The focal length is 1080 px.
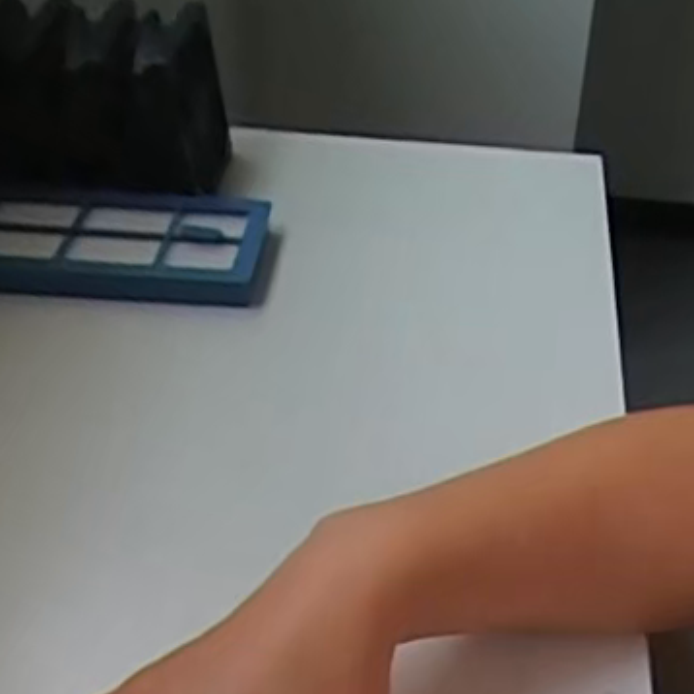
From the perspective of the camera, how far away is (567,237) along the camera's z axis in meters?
0.84

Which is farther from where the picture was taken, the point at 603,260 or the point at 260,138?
the point at 603,260

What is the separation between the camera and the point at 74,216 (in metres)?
0.64

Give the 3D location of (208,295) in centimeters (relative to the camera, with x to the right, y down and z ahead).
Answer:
(-7.2, -2.6, 58.3)

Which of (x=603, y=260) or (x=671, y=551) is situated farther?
(x=603, y=260)

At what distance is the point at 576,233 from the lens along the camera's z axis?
0.84m

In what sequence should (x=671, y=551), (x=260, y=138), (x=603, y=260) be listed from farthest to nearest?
(x=603, y=260)
(x=260, y=138)
(x=671, y=551)

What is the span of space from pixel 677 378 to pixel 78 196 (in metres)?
1.57

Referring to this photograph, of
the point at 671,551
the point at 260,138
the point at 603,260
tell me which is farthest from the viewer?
the point at 603,260

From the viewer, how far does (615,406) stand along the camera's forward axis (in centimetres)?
105.9

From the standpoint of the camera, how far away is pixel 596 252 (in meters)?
0.87

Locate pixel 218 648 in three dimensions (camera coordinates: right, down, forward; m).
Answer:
(-0.040, 0.092, 0.328)

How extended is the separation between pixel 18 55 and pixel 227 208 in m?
0.15

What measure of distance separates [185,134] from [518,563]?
38.3 centimetres

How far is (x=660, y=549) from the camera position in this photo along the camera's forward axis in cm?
38.6

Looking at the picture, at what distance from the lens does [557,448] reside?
40.9 centimetres

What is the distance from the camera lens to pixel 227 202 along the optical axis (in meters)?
0.64

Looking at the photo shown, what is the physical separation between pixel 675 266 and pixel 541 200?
119.1cm

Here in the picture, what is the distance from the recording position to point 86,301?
584 mm

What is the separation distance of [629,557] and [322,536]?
114 millimetres

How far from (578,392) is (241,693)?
0.77 meters

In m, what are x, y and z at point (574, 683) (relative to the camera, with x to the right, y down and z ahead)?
(0.084, 0.124, 0.383)
